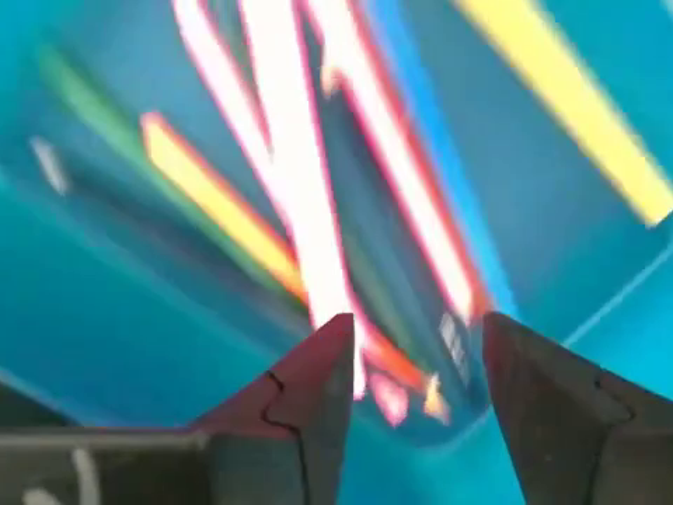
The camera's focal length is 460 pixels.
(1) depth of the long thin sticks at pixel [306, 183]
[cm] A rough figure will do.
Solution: About 17 centimetres.
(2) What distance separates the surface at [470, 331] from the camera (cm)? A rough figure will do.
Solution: About 20 centimetres.
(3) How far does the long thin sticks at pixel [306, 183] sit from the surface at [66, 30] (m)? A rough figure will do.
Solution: About 0.09 metres.
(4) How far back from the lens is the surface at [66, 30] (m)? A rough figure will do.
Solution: About 0.16 metres.
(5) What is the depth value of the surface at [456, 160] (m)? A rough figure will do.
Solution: About 0.17 metres.
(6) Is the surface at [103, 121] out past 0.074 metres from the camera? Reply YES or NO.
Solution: YES.
